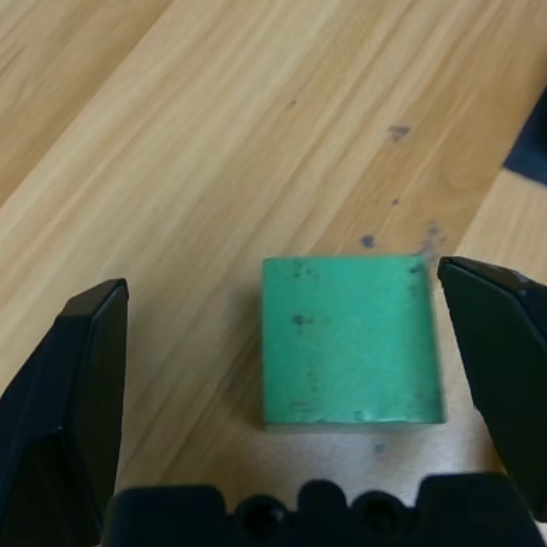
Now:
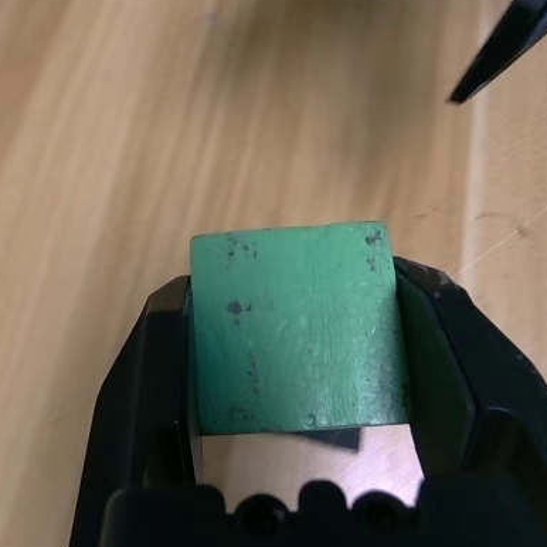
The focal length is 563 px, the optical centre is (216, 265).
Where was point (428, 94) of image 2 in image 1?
out of view
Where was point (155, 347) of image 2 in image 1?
on the gripper
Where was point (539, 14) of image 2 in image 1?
out of view
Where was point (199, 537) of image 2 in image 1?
on the gripper
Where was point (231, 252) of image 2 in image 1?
moved
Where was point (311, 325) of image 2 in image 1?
moved
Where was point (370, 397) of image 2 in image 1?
moved
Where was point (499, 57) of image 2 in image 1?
out of view
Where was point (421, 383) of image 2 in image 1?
on the gripper
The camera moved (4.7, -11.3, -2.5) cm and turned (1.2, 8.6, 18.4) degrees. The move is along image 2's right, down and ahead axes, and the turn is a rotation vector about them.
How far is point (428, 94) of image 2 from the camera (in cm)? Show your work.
In image 1: out of view, so can't triangulate
Depth by eye ≈ 26.9 cm
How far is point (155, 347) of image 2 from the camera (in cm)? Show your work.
In image 1: it moves with the camera, so can't triangulate
Depth by eye ≈ 9.8 cm
